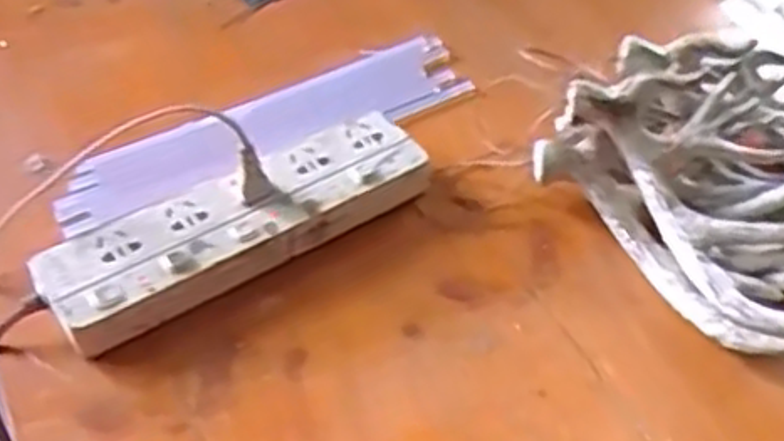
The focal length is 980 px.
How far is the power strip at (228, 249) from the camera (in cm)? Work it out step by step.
Endpoints: (51, 313), (409, 134)
Real size ~ 25.3 cm
Size in the image = sqrt((409 - 51)**2 + (313 - 134)**2) = 400 px
Depth = focal length * real size / size in the image = 980 * 25.3 / 400 = 62.0 cm
